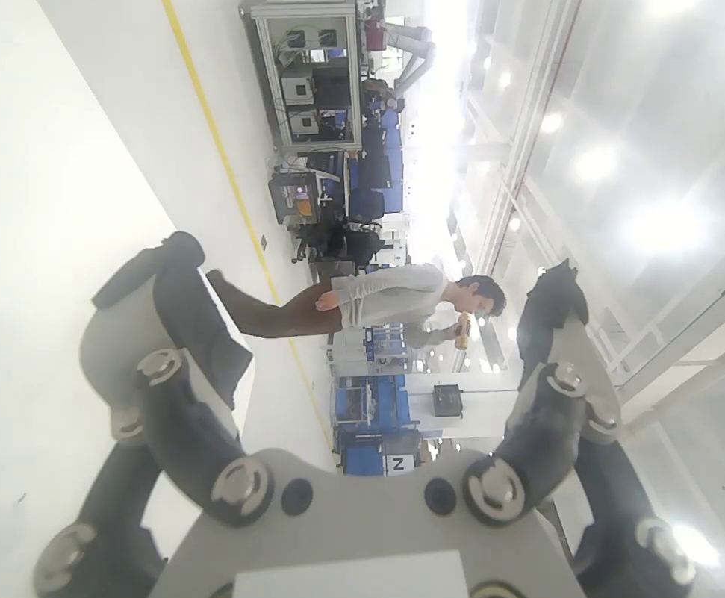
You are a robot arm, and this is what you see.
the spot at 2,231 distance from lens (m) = 0.3
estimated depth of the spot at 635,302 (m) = 4.3
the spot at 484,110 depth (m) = 5.8
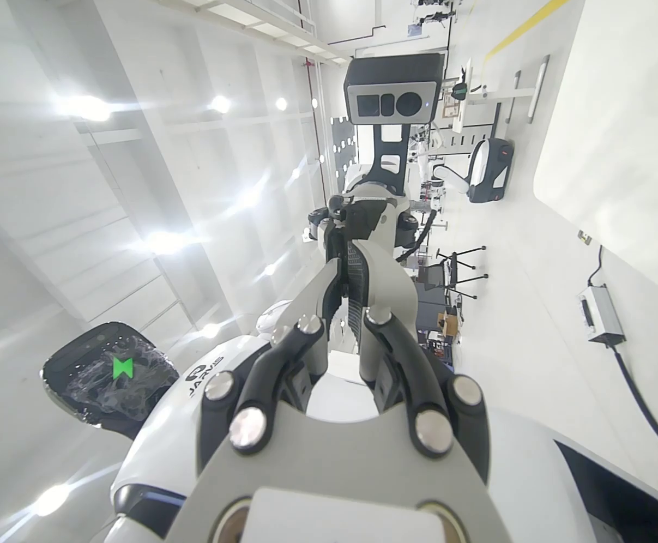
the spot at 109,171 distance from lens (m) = 3.1
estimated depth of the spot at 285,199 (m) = 6.1
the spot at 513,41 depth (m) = 2.4
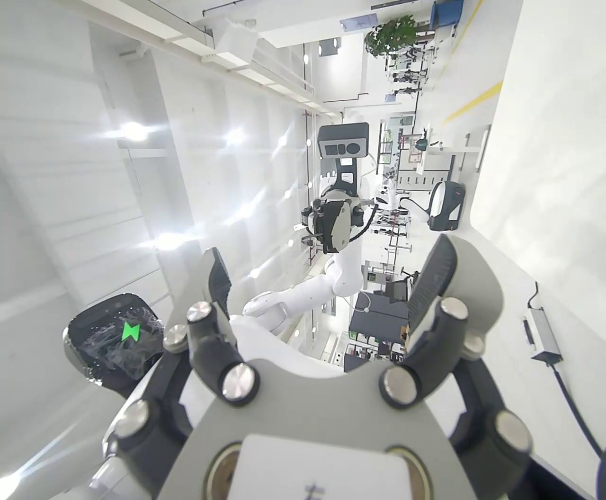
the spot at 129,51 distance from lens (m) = 3.0
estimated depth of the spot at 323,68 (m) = 6.4
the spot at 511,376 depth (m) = 1.5
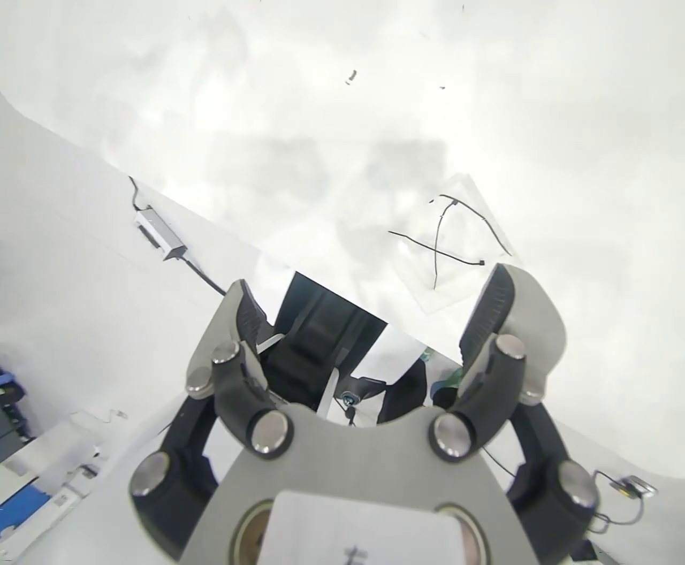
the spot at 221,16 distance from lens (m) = 0.2
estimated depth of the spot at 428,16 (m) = 0.2
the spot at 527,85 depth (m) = 0.2
